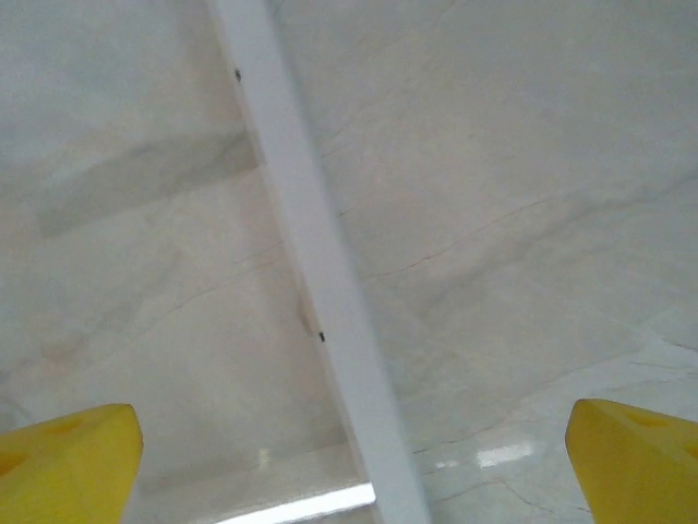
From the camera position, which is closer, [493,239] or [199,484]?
[493,239]

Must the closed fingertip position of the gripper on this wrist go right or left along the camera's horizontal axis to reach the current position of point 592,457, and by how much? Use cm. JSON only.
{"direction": "right", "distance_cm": 4.8}

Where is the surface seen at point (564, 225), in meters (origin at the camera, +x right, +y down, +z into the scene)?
(0.097, -0.017, 0.187)

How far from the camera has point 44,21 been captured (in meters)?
0.203

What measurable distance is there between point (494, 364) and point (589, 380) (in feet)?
0.139

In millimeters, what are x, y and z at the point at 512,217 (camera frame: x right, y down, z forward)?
(74, -20, 189)

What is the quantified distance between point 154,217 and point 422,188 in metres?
0.128

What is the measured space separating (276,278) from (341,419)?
0.244ft

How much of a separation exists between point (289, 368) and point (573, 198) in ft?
0.492

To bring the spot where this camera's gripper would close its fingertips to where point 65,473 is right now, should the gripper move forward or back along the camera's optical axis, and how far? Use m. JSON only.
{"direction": "back", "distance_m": 0.022}

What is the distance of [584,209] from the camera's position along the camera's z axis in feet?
0.608

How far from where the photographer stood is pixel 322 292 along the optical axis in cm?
20.1

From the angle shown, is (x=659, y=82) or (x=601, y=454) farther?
(x=659, y=82)

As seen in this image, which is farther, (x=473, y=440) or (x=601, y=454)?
(x=473, y=440)

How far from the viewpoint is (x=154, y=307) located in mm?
210

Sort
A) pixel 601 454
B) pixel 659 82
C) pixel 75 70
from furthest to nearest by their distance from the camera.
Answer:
pixel 75 70 > pixel 659 82 > pixel 601 454

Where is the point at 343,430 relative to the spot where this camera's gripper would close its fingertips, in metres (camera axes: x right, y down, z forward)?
(-0.002, 0.045, 0.113)

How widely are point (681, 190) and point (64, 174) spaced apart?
0.926 ft

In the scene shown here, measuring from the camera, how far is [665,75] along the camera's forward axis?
0.582ft

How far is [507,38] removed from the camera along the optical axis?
0.598 feet

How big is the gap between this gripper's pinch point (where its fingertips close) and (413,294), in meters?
0.110

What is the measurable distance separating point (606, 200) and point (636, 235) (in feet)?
0.065

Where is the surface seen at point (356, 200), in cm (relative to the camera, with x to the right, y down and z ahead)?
(0.6, -2.9, 19.5)

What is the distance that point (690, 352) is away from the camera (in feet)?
0.610

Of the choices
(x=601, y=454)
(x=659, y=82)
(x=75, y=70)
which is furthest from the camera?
(x=75, y=70)

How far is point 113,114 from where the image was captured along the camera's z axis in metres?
0.203

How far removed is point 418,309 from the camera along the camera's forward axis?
0.197 m
